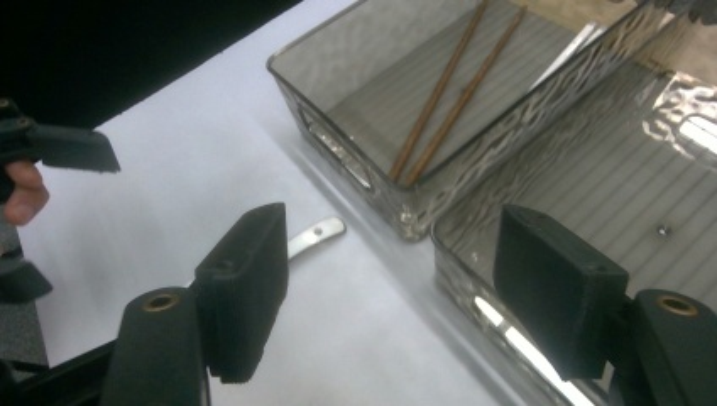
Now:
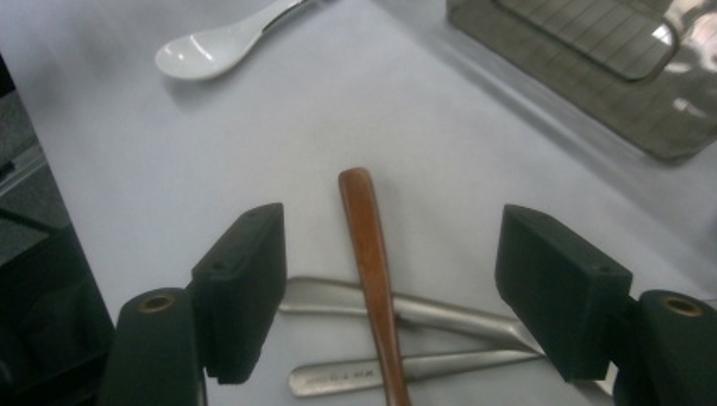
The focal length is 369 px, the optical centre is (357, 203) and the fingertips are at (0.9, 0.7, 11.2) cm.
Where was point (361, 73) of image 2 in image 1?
[355, 334]
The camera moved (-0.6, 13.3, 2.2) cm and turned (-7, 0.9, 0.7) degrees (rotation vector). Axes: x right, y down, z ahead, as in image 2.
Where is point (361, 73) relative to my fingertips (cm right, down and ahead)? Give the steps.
In image 1: (355, 334)
Lens distortion: small
Without the rotation = (355, 334) rotated by (7, -0.9, -0.7) degrees = (351, 285)
Shift in y = 285 − 73 = 212 px
Pixels from centre = 285 − 203 = 82 px
Depth = (focal length × move down − pixels from centre × move ahead) / shift = (369 × 13.3 − 82 × 2.2) / 212 = (4907.7 − 180.4) / 212 = 4727.3 / 212 = 22.3 cm
Right of the camera = (x − centre x) × depth / focal length = (361 − 357) × 22.3 / 369 = 0.2 cm
Down from the camera = (y − centre y) × depth / focal length = (73 − 203) × 22.3 / 369 = -7.9 cm
From the fingertips = (right, down, depth) − fingertips = (0.2, -7.9, 22.3) − (0.9, 0.7, 11.2) = (-0.7, -8.6, 11.1) cm
Is that point where the fingertips would close? no
